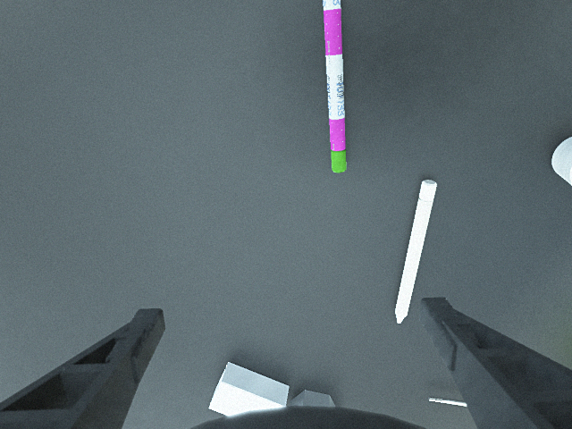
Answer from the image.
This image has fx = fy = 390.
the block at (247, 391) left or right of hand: left
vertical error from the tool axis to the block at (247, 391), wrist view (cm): down 16.6
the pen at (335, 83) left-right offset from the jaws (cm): right 2.6
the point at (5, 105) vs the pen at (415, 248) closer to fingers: pen at (415, 248)
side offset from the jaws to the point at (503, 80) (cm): right 11.7
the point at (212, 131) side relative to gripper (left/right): left
